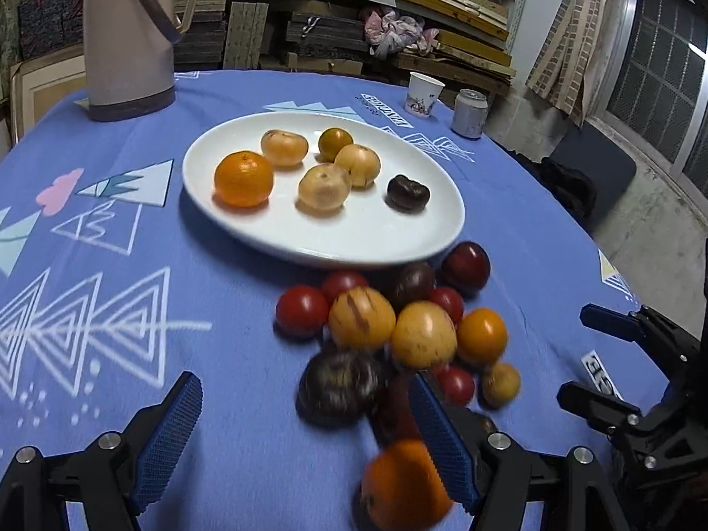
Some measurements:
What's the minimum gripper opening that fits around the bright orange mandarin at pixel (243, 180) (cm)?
4.7 cm
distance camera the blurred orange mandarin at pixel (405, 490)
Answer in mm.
106 mm
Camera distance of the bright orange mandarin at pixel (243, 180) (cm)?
22.9 cm
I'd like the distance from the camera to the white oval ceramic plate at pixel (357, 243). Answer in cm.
25.1 cm
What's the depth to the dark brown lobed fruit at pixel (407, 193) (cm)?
27.5 cm
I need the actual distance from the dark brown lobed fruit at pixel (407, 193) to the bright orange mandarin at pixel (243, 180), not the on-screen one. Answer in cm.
14.7 cm
